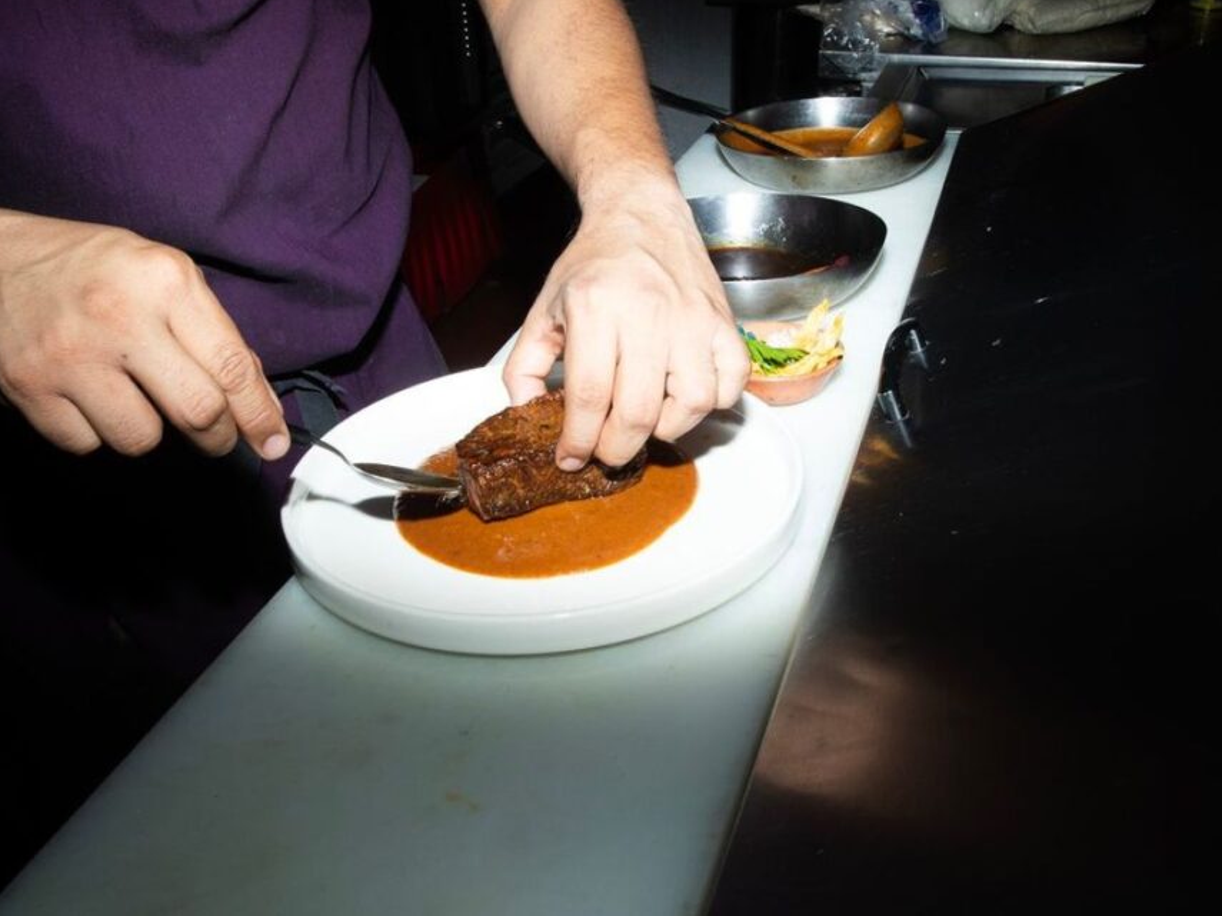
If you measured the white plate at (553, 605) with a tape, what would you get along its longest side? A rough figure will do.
About 25 cm.

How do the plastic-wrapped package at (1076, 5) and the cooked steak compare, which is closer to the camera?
Going with the cooked steak.

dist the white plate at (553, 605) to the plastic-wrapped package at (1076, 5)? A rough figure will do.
Around 124 cm.

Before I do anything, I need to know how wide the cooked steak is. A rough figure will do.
Around 6 cm, I'd say.

